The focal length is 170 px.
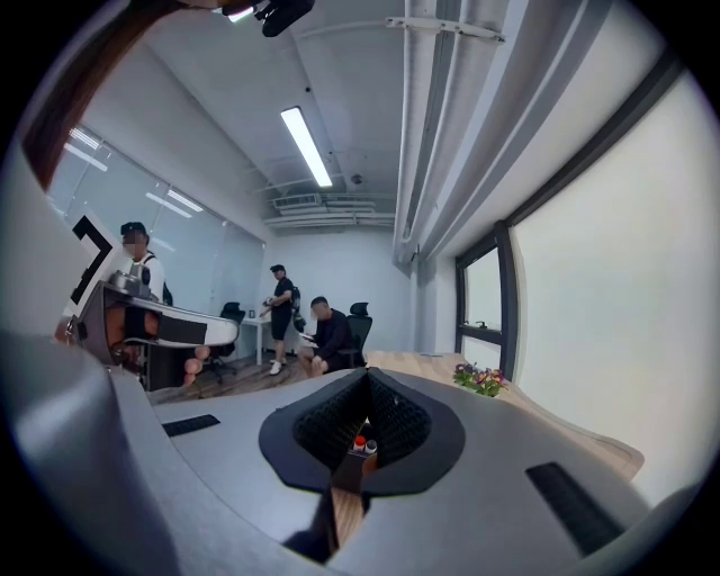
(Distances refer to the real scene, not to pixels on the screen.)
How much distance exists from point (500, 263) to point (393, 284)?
6.608 ft

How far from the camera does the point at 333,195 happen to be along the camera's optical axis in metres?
2.79

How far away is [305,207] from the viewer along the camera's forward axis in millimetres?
2801

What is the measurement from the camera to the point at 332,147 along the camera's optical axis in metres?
2.00

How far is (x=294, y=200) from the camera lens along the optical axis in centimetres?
274.5

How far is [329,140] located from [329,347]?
105.05 inches

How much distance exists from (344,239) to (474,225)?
8.149ft

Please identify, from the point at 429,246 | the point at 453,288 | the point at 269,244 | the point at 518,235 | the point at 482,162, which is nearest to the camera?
the point at 482,162

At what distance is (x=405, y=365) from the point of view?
101.1 cm

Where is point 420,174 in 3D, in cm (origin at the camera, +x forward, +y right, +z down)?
(200.4, 70.3, -151.4)

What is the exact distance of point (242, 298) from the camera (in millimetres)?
2672

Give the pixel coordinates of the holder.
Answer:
(350,471)

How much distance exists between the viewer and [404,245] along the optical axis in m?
2.50

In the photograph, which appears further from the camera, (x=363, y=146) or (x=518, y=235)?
(x=363, y=146)

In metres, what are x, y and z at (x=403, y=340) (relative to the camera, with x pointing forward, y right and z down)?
(2.846, 0.611, 0.937)

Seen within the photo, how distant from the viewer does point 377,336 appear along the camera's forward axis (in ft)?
9.55

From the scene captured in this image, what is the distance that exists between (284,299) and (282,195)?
2179mm

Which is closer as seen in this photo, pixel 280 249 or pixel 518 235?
pixel 518 235
